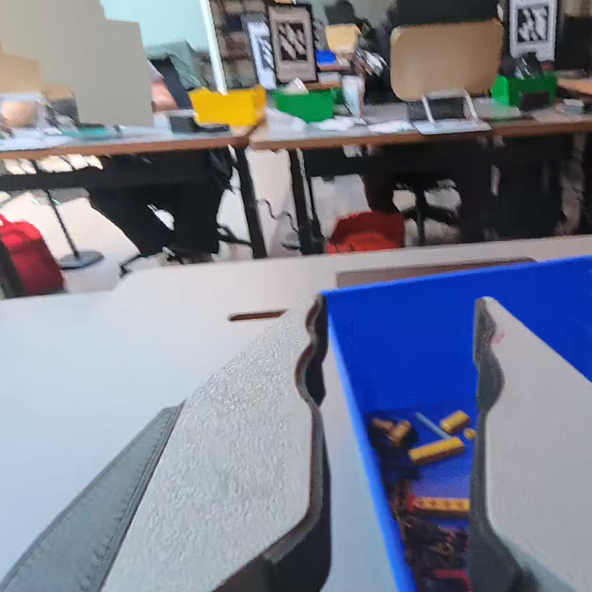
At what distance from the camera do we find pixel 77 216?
3604 millimetres

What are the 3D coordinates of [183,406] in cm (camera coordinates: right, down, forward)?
(-1.9, 2.0, 9.7)

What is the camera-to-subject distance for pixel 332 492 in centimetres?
32.4

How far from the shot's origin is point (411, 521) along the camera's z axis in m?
0.285

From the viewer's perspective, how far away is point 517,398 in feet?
0.285

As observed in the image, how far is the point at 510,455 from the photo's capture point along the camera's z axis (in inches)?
2.96

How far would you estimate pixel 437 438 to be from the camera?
351 mm

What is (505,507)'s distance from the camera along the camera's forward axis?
0.067 metres

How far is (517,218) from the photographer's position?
88.06 inches

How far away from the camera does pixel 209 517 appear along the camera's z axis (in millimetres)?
74
